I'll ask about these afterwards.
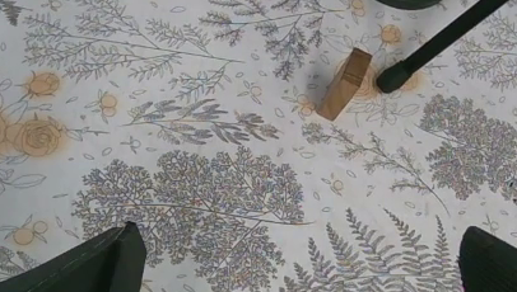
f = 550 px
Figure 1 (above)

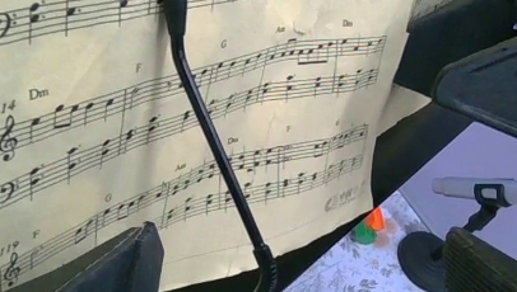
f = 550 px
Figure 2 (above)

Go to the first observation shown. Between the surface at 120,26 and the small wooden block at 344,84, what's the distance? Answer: About 173 millimetres.
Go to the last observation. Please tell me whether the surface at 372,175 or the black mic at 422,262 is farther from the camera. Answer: The black mic at 422,262.
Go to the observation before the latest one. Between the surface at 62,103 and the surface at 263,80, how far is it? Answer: About 144 millimetres.
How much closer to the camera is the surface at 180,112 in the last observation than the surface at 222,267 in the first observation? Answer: 200 millimetres.
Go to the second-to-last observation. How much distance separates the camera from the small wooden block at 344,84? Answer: About 370 millimetres.
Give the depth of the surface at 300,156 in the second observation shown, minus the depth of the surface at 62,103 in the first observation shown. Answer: -167 millimetres.
